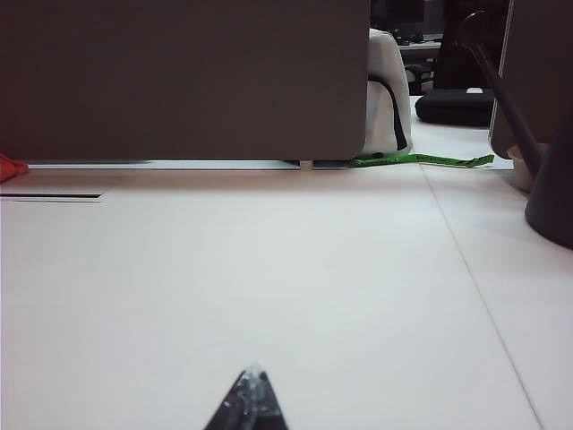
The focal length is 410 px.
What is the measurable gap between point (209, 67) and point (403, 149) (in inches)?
14.72

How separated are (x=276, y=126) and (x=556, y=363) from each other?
51.6cm

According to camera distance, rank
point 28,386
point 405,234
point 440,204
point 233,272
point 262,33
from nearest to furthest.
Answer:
point 28,386 < point 233,272 < point 405,234 < point 440,204 < point 262,33

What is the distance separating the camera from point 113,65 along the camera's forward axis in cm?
67.4

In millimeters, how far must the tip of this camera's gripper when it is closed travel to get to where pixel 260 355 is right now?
247

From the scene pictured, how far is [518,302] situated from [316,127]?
0.417m

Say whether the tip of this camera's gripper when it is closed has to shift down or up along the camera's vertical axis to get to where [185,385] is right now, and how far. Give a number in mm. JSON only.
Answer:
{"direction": "down", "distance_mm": 91}

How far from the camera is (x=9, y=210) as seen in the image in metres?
0.616

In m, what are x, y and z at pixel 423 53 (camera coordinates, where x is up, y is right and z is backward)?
(1.330, 1.089, -3.392)

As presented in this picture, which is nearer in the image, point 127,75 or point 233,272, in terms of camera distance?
point 233,272

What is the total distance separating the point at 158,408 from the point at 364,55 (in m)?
0.549

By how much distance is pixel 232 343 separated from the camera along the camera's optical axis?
0.343m

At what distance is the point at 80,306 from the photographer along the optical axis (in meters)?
0.397

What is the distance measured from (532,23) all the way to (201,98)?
51.0 centimetres

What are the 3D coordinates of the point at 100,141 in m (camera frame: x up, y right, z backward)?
(0.130, -0.346, -0.742)

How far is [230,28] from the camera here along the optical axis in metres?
0.628

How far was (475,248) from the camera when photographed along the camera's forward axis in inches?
18.28

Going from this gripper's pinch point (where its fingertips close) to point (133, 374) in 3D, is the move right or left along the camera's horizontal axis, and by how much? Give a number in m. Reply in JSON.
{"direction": "left", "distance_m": 0.113}

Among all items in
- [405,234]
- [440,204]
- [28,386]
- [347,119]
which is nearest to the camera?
[28,386]

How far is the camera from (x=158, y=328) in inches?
14.35

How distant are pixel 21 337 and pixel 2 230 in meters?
0.264

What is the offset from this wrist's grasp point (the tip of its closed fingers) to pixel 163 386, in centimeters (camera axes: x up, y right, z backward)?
(-9.2, -8.7, -20.9)

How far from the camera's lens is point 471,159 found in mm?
708

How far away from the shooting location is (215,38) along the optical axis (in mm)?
637

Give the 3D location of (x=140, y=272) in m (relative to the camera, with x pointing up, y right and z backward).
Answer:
(-0.065, -0.166, -0.448)

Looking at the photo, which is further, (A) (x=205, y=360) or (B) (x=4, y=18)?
(B) (x=4, y=18)

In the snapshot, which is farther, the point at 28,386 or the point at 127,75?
the point at 127,75
